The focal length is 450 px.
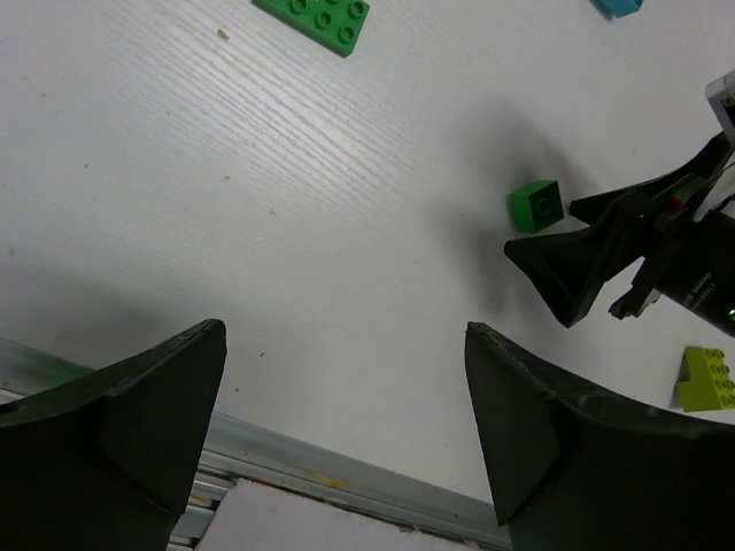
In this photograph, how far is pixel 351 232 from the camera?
1.017 feet

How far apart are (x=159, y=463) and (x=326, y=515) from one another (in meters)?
0.28

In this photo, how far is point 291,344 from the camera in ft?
1.02

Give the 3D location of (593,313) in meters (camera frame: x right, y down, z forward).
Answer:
(0.219, 0.032, 0.418)

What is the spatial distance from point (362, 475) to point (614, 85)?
0.38 metres

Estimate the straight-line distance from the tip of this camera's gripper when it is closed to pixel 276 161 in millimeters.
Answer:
167

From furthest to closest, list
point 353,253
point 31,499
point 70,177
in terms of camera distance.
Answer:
point 353,253, point 70,177, point 31,499

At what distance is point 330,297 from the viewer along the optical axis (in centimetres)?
31.4

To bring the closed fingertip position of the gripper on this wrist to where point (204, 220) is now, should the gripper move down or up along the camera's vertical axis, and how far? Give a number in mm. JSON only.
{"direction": "up", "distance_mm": 52}

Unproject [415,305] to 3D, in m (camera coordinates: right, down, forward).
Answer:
(0.043, 0.020, 0.342)

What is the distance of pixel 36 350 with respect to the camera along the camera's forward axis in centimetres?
25.2

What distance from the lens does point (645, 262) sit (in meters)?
0.27

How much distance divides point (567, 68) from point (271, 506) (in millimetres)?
403

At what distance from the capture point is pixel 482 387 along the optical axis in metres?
0.13

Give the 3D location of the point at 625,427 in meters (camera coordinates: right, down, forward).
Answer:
(0.037, 0.021, 0.062)

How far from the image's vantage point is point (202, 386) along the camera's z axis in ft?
0.43

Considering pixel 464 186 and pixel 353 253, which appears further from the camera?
pixel 464 186

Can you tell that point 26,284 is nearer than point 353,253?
Yes

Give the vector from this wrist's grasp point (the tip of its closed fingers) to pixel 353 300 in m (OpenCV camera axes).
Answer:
(0.001, -0.002, 0.171)

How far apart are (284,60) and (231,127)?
0.05m

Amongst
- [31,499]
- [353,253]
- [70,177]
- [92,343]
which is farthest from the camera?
[353,253]

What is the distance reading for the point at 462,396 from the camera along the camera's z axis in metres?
0.38

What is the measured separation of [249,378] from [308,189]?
0.431 ft

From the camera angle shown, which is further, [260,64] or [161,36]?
[260,64]

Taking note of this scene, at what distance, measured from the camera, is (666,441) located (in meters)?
0.05

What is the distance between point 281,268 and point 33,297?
0.458ft

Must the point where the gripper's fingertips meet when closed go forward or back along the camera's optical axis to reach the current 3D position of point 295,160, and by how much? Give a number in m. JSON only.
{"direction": "forward", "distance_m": 0.136}
